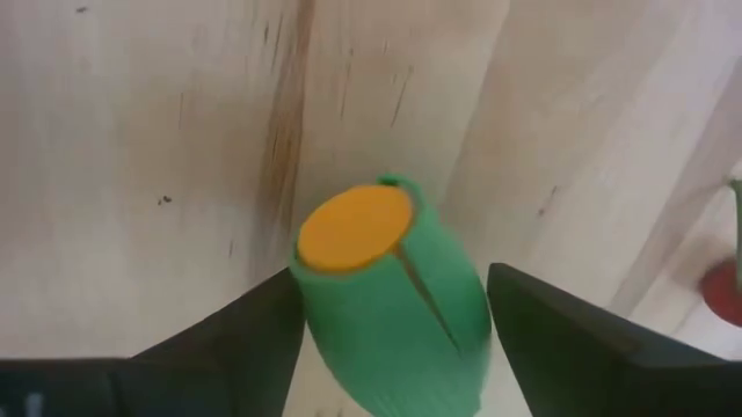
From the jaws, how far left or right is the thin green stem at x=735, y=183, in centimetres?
I'd say 11.3 centimetres right.
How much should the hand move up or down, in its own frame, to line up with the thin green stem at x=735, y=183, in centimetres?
It's 2.0 centimetres up.
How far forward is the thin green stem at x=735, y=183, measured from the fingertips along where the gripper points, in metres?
0.025 metres along the approach axis.
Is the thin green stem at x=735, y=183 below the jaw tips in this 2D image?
No.
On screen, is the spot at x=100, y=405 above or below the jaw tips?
The spot at x=100, y=405 appears below the jaw tips in the photo.
